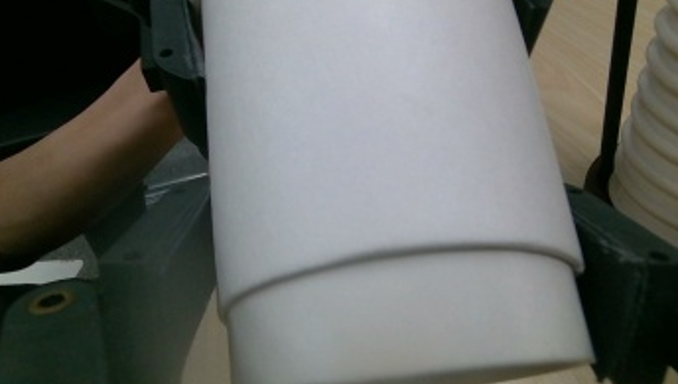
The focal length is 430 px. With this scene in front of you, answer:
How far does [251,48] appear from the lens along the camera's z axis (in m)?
0.076

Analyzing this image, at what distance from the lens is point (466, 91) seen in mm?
62

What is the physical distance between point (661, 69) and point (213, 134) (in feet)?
0.517

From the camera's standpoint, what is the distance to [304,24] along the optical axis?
0.074 m

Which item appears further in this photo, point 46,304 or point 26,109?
point 26,109

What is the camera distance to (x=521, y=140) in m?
0.065

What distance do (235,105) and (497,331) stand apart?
0.183 feet

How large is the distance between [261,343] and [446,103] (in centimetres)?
4.2

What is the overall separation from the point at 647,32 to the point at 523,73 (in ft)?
1.128

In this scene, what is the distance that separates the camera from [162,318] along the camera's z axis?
64 millimetres

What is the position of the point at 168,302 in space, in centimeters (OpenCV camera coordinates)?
(-2.6, 1.7, 6.5)

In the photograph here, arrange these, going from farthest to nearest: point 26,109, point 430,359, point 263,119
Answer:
point 26,109
point 263,119
point 430,359

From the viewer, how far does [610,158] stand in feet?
0.661

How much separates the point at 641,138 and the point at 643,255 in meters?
0.132

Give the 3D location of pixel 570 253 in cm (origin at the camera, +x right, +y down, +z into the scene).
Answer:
(3.4, 0.9, 6.3)

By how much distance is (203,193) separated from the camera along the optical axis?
8.4 centimetres

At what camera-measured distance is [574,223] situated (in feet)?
0.246

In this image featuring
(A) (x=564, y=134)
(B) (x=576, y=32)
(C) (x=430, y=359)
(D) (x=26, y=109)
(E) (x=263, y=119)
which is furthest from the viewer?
(D) (x=26, y=109)

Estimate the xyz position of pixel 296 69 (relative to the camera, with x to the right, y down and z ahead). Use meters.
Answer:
(-0.006, -0.018, 0.062)

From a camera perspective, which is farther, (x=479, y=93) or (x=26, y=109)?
(x=26, y=109)

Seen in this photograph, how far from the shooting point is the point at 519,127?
0.216ft

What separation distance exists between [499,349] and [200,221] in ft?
0.172
